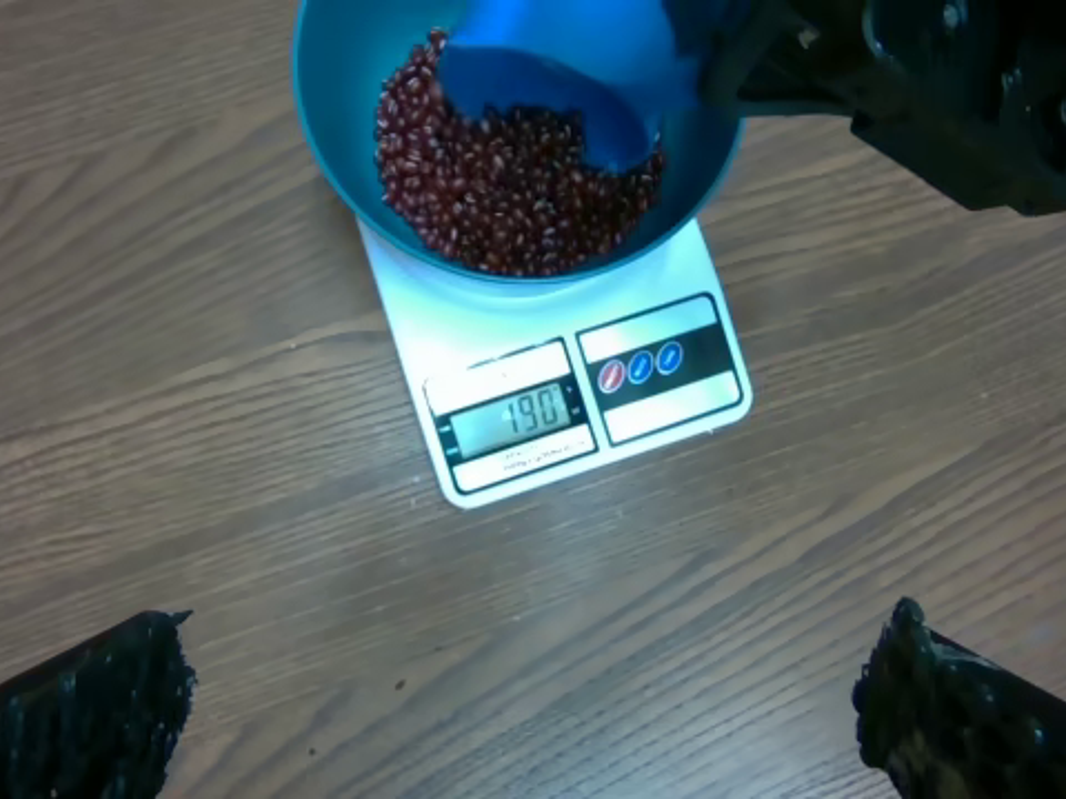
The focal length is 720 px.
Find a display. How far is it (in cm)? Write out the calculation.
Location: (525, 413)
Endpoints: (455, 437), (565, 402)
Size in the image = √((565 − 455)² + (437 − 402)²) = 115 px
Physical size ≈ 5.3 cm
Depth = focal length × physical size ÷ size in the image = 720 × 5.3 ÷ 115 = 33.2 cm
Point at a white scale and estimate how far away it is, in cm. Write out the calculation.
Location: (574, 373)
Endpoints: (405, 370), (715, 275)
Size in the image = √((715 − 405)² + (370 − 275)²) = 324 px
Physical size ≈ 15.2 cm
Depth = focal length × physical size ÷ size in the image = 720 × 15.2 ÷ 324 = 33.8 cm
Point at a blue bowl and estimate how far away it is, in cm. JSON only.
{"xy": [356, 34], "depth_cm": 29.1}
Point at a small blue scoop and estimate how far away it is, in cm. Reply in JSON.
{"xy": [585, 56], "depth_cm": 23.2}
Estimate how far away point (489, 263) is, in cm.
30.9
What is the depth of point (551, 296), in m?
0.336
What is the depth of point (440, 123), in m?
0.307
